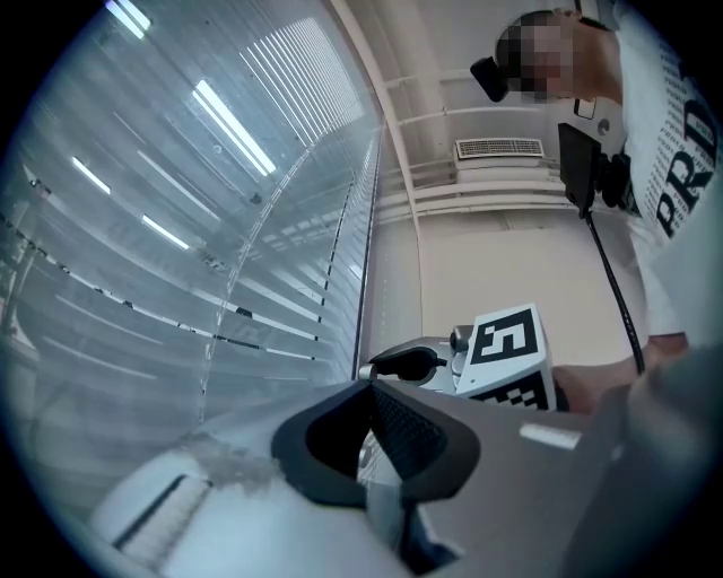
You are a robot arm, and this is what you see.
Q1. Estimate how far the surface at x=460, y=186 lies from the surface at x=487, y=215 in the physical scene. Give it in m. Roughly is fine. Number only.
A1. 0.7

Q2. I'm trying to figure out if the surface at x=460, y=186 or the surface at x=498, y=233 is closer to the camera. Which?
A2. surface at x=460, y=186

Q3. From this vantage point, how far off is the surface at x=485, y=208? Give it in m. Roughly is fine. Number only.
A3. 1.5

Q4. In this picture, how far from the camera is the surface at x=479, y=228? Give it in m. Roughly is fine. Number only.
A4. 1.7

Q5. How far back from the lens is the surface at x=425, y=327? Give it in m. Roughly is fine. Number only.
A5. 1.5

